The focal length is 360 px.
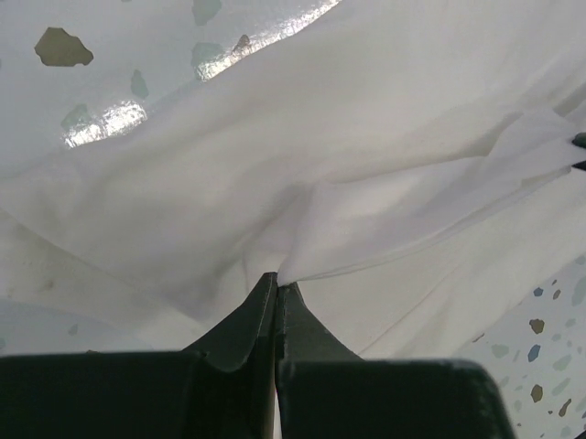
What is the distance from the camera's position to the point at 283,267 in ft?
0.60

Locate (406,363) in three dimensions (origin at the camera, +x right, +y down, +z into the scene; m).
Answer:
(0.010, 0.013, 0.034)

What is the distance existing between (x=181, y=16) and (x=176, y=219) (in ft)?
0.30

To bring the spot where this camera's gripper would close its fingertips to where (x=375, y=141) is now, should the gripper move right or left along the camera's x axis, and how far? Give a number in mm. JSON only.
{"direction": "right", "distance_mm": 50}

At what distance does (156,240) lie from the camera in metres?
0.17

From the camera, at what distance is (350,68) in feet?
0.59

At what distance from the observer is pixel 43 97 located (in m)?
0.15

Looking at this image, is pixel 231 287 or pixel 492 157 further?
pixel 492 157

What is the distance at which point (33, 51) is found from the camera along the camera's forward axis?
0.461ft

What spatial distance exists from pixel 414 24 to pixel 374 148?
66 mm

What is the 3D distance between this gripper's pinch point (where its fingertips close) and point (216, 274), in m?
0.05

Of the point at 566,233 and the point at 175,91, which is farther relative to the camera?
the point at 566,233

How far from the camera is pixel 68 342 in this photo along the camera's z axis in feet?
0.58

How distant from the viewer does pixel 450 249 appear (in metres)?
0.23

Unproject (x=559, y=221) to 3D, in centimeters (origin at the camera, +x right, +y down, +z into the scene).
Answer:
(18.7, 0.0, 25.3)

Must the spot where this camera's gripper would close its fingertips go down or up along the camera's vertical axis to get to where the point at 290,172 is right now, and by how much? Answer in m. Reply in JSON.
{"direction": "up", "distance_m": 0.050}

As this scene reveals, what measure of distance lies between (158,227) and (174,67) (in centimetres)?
7.4

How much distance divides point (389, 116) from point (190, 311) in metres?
0.15

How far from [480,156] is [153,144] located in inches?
7.30

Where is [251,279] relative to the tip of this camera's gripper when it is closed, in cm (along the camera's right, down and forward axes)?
(-1.7, 0.6, 4.3)

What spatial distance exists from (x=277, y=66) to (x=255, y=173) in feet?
0.17

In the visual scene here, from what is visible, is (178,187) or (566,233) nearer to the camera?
(178,187)

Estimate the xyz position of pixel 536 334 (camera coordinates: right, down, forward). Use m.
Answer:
(0.188, 0.089, 0.280)

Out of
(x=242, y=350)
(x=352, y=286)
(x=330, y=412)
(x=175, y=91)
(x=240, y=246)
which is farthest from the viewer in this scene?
(x=352, y=286)

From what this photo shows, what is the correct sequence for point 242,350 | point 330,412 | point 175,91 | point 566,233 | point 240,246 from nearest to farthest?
point 330,412, point 242,350, point 175,91, point 240,246, point 566,233

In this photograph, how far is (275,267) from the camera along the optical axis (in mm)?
189

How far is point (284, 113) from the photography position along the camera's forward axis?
176mm
